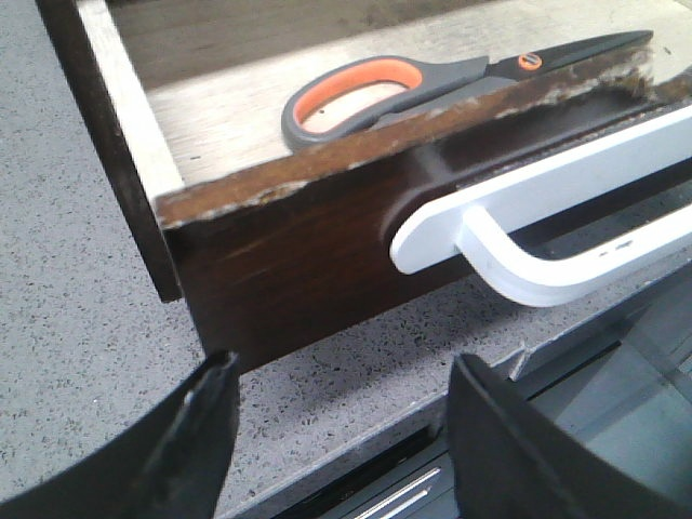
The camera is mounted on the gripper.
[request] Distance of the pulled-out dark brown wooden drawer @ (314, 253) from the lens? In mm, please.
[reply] It's about 134 mm away.
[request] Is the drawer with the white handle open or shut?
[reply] Open
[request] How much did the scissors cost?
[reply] Can't tell from the photo
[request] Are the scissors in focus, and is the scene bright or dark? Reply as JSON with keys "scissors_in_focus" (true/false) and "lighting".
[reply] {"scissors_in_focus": true, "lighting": "bright"}
